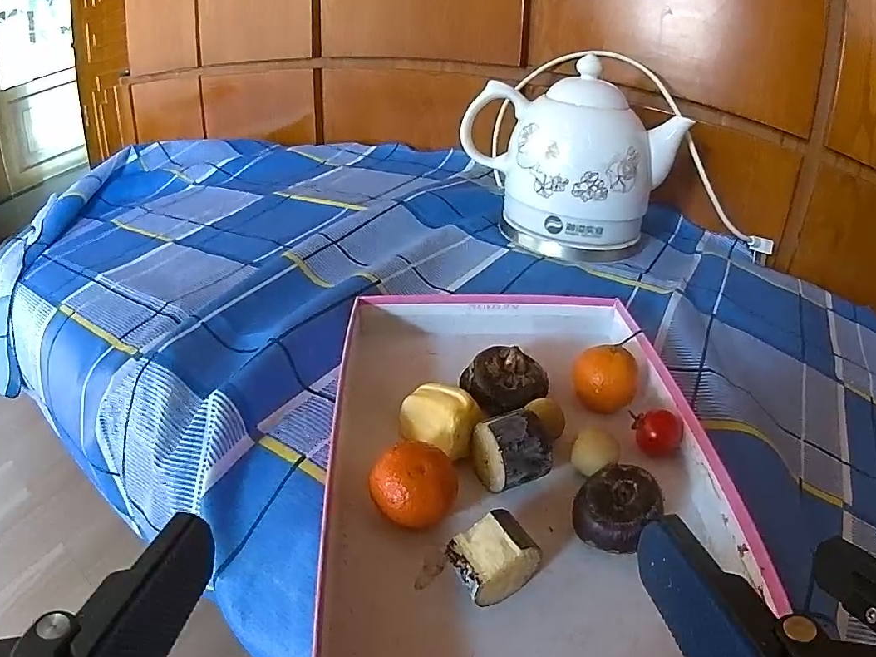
Input: If you listed the objects in the order a Hebrew reader scans a line, which comes first, the orange seen at <412, 478> or the red cherry tomato seen at <657, 430>?
Output: The red cherry tomato.
Input: With left and right reversed by mistake, which of the small tan round fruit seen at <593, 448> or the orange seen at <412, 478> would be picked as 'the one on the right'?
Output: The orange.
Input: Which way must the camera pan, right or left, for the small tan round fruit seen at <593, 448> to arrive at the middle of the frame?
Output: Right.
Input: Should a rope on the blue checked cloth seen at <172, 306> be pulled rightwards to centre it in the frame?
Output: Yes.
Input: Which half of the photo should I crop off to remove the red cherry tomato seen at <657, 430>, left or right?
Output: Right.
